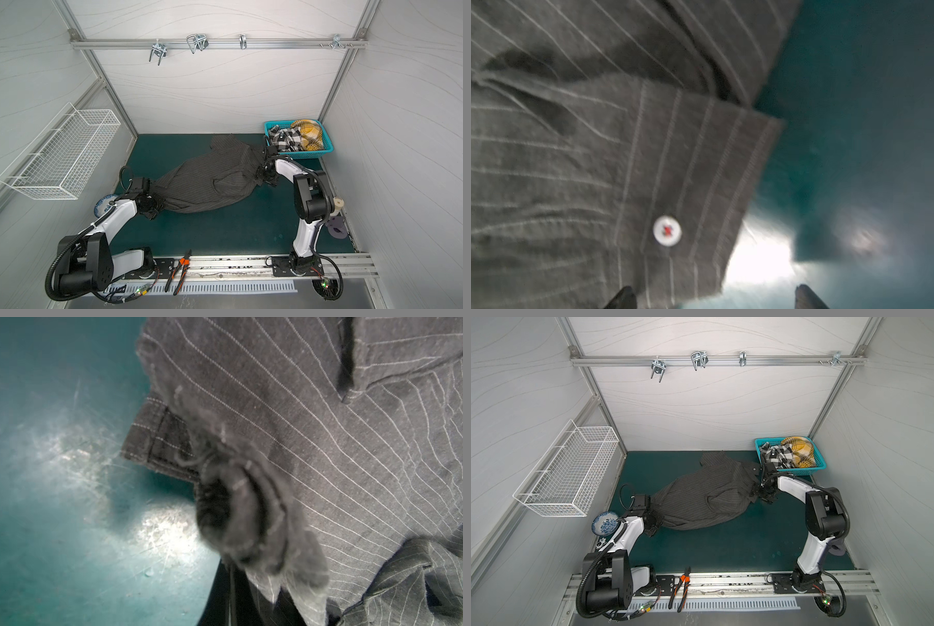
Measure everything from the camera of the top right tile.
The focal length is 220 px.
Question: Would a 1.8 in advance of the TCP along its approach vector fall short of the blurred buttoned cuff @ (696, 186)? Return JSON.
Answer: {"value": false}

